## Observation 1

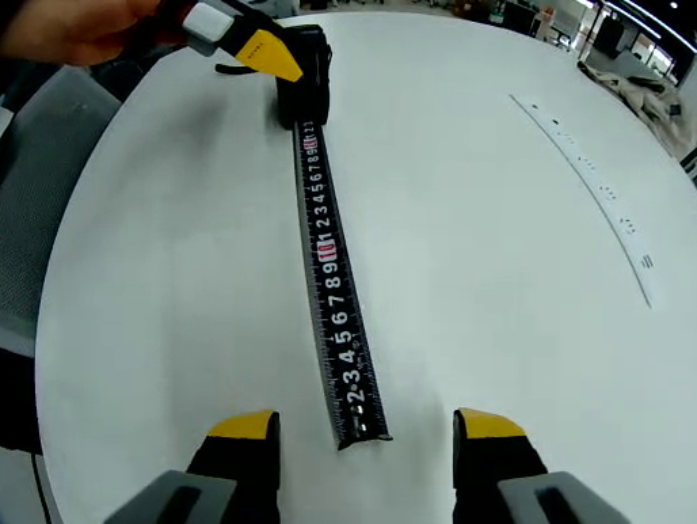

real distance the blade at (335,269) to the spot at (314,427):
8 centimetres
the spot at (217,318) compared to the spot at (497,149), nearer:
the spot at (217,318)
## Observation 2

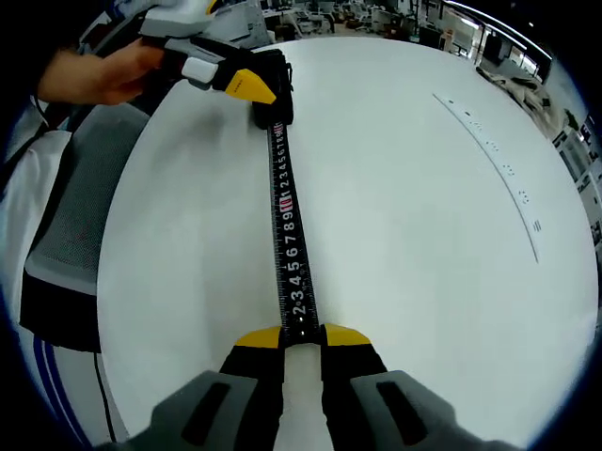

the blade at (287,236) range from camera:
13 centimetres
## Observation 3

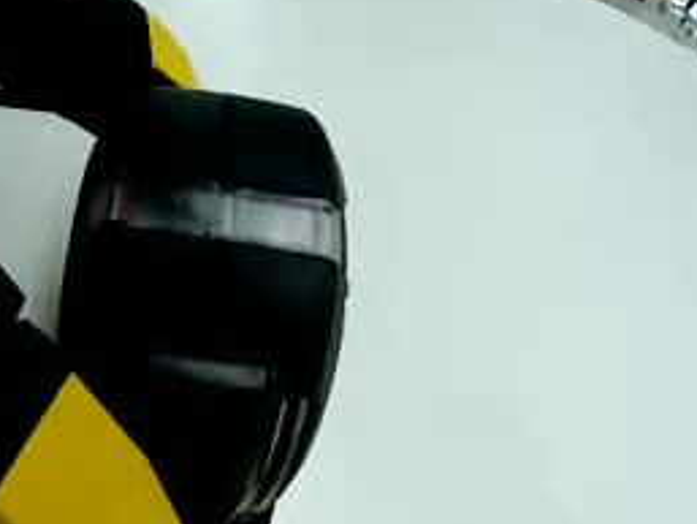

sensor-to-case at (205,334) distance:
7 centimetres
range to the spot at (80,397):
6 centimetres
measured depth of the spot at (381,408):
16 centimetres
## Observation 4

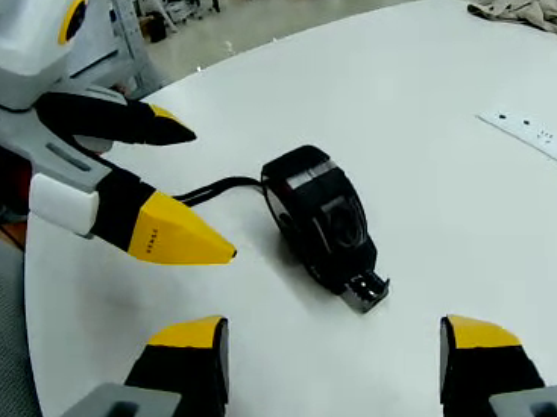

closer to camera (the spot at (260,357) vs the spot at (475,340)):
the spot at (475,340)
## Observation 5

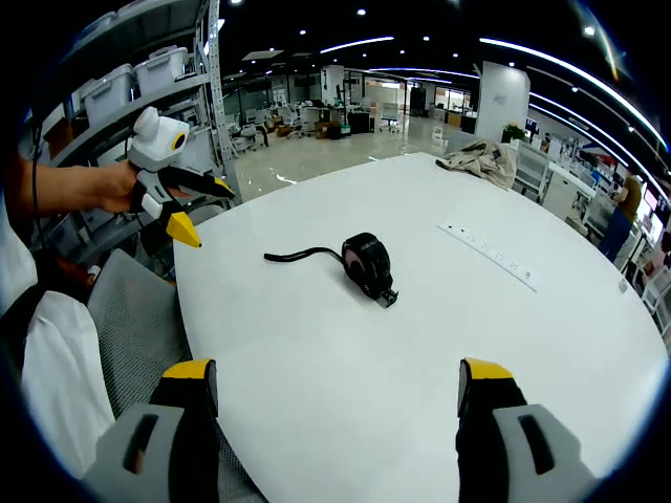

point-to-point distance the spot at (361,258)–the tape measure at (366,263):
1 centimetre
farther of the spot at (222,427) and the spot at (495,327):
the spot at (495,327)
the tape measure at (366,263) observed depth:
32 centimetres
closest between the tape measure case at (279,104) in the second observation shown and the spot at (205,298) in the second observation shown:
the spot at (205,298) in the second observation shown
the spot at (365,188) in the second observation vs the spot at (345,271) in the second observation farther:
the spot at (365,188) in the second observation
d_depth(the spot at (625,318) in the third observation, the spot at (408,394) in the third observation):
6 centimetres
